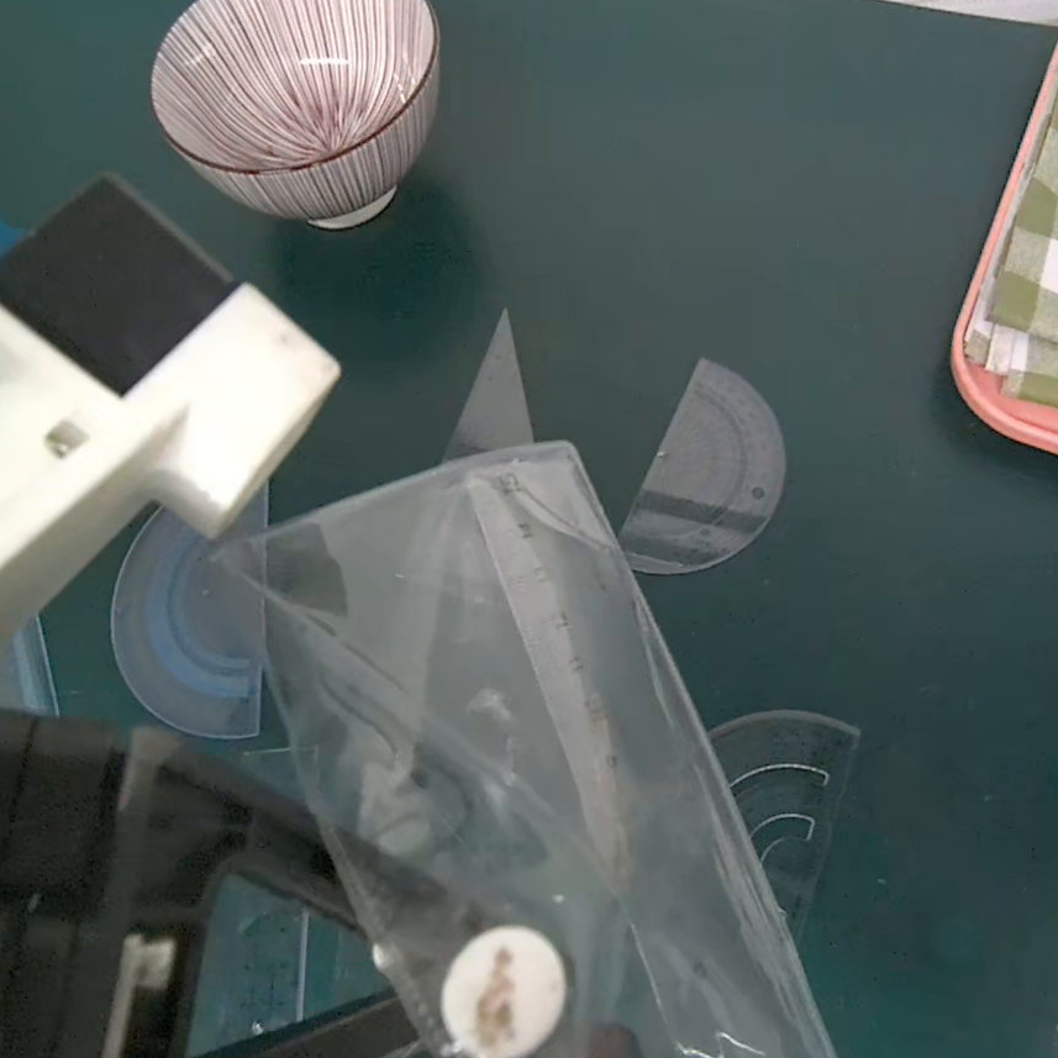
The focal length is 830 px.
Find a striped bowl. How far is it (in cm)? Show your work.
Location: (293, 83)
Edge pixels: (183, 14), (422, 143)
Apparent size = sqrt((422 - 183)**2 + (143 - 14)**2) = 272 px
Physical size ~ 11.4 cm
Depth = focal length * physical size / apparent size = 830 * 11.4 / 272 = 34.8 cm
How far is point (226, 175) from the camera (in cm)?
30.8
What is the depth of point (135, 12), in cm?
43.8
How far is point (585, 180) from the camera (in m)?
0.37
